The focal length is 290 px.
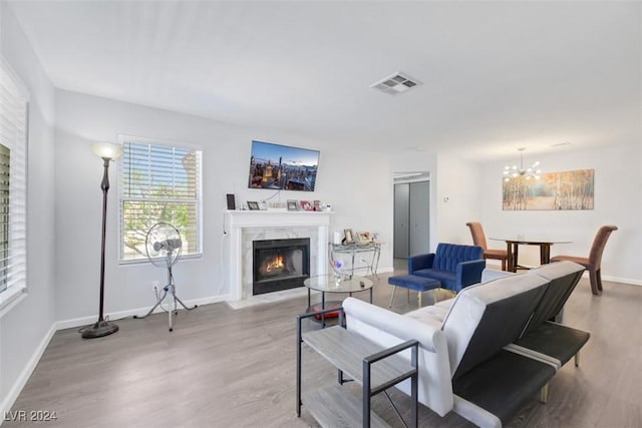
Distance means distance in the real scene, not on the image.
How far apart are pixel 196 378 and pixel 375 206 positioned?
441cm

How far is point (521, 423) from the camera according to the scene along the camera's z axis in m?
1.71

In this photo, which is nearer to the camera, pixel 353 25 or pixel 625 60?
pixel 353 25

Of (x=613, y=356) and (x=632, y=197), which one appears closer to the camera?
(x=613, y=356)

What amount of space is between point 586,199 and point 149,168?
7.60 meters

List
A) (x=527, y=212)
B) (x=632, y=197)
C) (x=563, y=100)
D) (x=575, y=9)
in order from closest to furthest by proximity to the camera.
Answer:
(x=575, y=9) < (x=563, y=100) < (x=632, y=197) < (x=527, y=212)

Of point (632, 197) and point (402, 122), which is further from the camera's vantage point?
point (632, 197)

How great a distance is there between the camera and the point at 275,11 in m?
1.83

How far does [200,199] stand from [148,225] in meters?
0.67

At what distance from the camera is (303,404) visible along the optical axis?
171 cm

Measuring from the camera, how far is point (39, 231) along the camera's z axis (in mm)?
2506

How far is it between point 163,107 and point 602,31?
13.6 feet

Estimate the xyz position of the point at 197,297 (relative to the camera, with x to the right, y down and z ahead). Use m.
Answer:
(-1.64, 1.10, 3.82)

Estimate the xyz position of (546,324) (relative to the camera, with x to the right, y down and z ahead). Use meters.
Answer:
(1.89, 0.92, 2.41)

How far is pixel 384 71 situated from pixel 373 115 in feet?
3.84

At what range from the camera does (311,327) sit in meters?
3.17

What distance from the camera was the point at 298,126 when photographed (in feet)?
13.8

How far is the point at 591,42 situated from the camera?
6.95 feet

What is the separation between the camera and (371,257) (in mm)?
5746

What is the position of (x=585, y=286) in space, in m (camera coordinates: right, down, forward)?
(4.56, 1.25, 4.97)

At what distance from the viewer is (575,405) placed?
1.88m

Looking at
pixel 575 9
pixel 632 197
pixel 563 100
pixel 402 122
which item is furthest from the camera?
pixel 632 197

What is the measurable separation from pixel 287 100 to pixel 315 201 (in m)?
2.05
